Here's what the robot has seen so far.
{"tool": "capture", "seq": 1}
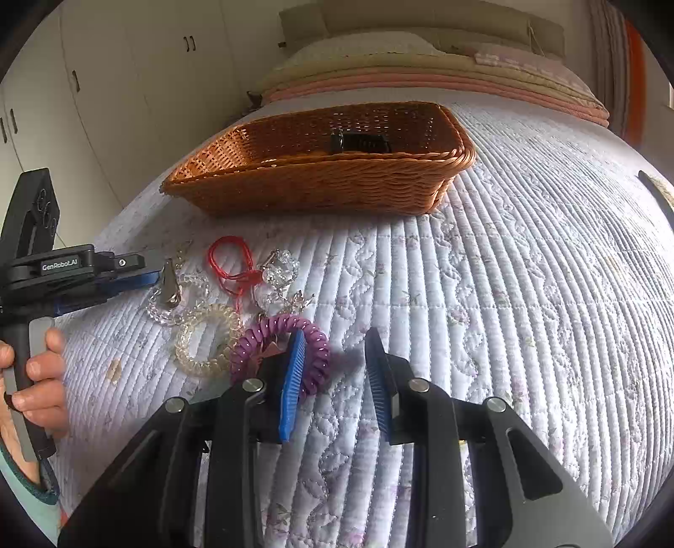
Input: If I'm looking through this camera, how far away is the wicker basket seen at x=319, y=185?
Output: about 184 millimetres
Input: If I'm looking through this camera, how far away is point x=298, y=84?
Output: about 909 millimetres
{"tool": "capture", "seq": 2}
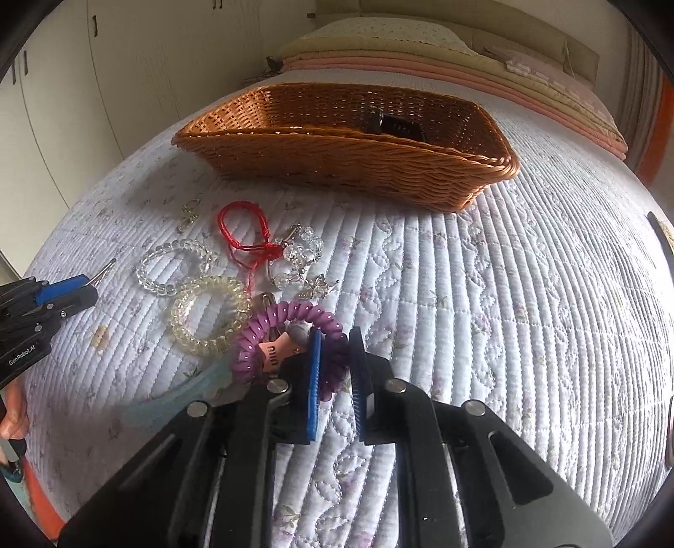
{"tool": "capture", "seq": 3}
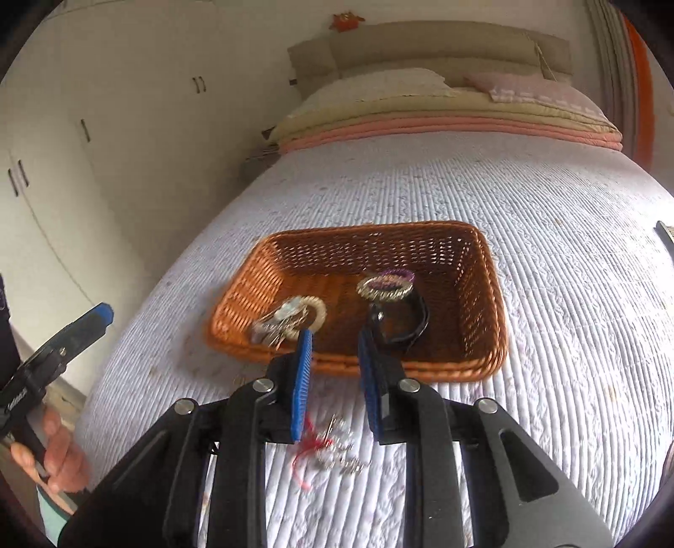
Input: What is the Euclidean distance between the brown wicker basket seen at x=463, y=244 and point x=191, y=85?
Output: about 1761 millimetres
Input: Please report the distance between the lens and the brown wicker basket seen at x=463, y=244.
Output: about 275 millimetres
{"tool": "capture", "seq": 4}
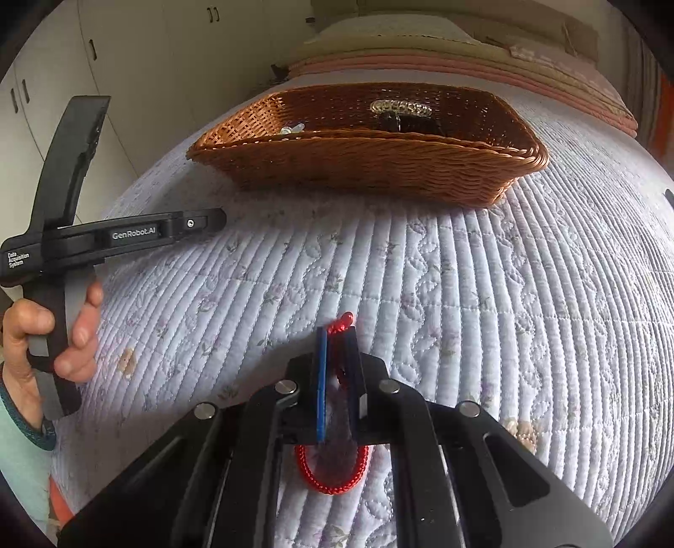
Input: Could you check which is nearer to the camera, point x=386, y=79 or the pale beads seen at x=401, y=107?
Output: the pale beads seen at x=401, y=107
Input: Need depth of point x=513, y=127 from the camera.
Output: about 143 millimetres
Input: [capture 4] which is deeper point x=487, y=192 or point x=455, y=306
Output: point x=487, y=192
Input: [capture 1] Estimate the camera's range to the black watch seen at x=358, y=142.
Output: about 221 millimetres
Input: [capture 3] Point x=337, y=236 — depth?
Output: about 328 millimetres
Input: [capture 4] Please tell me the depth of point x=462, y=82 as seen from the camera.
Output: about 554 millimetres
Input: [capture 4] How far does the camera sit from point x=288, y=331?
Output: about 135 millimetres
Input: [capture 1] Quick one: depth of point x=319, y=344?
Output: about 129 millimetres
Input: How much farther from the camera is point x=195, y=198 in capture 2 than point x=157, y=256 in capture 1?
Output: 44 millimetres
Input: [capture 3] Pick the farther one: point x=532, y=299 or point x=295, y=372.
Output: point x=532, y=299
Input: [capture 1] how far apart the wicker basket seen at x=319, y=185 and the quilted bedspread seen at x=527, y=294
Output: about 163 millimetres
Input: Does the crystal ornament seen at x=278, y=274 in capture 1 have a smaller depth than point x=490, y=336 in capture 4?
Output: no
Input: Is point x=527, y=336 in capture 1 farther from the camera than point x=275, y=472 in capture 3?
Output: no
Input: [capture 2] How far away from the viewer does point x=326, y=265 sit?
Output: about 159 millimetres
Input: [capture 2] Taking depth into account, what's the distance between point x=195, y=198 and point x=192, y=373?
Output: about 172 millimetres
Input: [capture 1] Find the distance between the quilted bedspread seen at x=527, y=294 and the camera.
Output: about 133 millimetres
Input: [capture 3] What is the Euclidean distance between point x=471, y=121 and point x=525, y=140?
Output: about 234 millimetres
